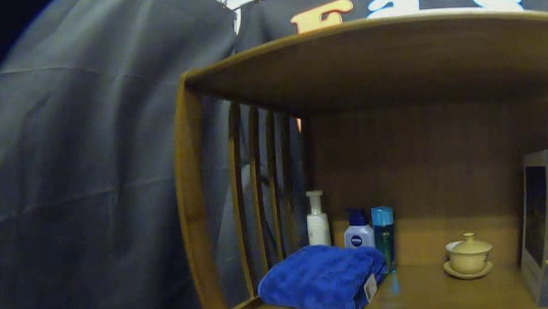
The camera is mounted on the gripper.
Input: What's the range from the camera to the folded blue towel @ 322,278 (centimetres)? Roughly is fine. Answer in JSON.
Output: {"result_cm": 40}
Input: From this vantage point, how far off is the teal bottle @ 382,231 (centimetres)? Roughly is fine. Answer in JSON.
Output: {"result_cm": 51}
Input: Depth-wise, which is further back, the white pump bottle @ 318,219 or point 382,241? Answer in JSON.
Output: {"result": "white pump bottle @ 318,219"}
